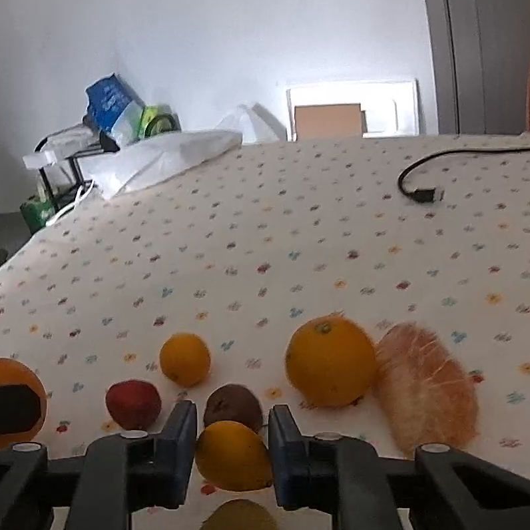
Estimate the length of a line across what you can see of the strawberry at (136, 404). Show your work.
Real size ≈ 2.5 cm
Opposite edges: (105, 404), (162, 404)
Size in pixels = 162 - 105 = 57 px
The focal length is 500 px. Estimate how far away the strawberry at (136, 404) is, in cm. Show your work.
Distance = focal length × real size / size in pixels = 500 × 2.5 / 57 = 21.9 cm
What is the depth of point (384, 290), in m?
0.267
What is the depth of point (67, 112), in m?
2.048
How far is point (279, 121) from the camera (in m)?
1.729
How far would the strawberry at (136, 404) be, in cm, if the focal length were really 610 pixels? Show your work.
Distance = focal length × real size / size in pixels = 610 × 2.5 / 57 = 26.8 cm
